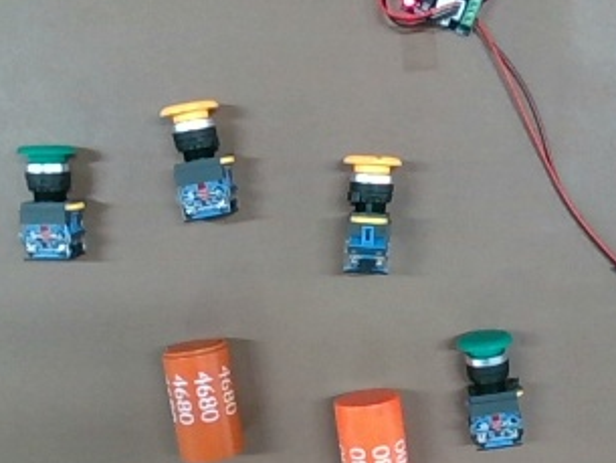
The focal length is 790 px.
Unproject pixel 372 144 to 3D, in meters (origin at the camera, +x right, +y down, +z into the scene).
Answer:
(0.045, -0.059, 0.545)

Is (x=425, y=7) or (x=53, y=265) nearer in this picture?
(x=425, y=7)

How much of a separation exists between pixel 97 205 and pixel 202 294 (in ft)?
0.32

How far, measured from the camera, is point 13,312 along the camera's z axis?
58.4 cm

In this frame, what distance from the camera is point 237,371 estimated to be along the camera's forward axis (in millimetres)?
568

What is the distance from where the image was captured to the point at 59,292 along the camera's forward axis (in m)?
0.58

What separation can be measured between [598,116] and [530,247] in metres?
0.10

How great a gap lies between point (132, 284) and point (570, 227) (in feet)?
1.03

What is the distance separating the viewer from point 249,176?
55.8 cm

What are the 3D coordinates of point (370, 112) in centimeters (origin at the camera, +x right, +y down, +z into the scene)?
(4.4, -8.1, 54.4)

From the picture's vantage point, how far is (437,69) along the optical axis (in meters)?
0.54

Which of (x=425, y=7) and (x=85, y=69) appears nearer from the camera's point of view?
(x=425, y=7)

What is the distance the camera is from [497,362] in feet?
1.69

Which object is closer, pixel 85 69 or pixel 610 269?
pixel 610 269

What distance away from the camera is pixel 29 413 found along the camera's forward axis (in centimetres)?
58.8

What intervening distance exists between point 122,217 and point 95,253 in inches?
1.31

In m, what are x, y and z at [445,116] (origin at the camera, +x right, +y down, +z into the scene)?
(0.094, -0.078, 0.538)

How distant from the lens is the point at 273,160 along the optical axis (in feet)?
1.82

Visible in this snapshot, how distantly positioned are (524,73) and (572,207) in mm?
96

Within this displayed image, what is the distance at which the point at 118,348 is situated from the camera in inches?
22.72

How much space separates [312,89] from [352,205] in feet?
0.28
